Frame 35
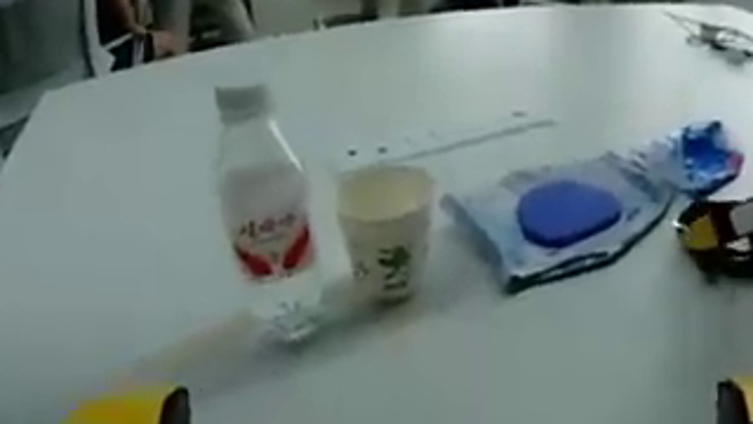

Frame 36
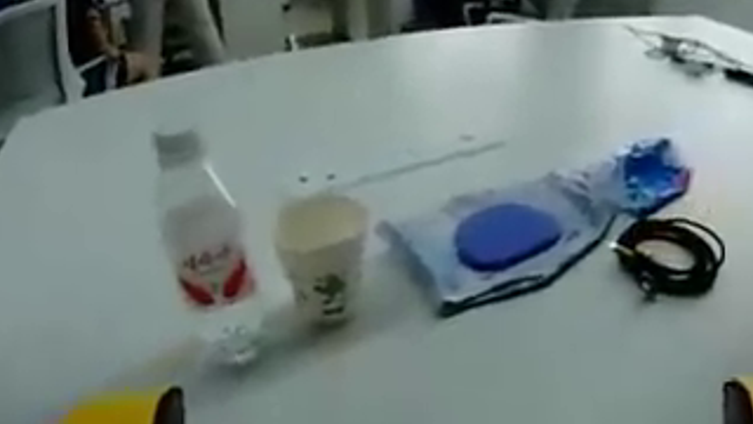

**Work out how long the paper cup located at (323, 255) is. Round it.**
0.10 m

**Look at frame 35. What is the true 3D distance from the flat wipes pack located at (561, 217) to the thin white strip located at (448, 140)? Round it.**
0.20 m

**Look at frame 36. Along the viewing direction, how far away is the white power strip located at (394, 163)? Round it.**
0.60 m

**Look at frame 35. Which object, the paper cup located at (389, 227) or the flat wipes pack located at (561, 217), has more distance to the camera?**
the flat wipes pack

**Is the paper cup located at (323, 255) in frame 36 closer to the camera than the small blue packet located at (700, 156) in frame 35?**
yes

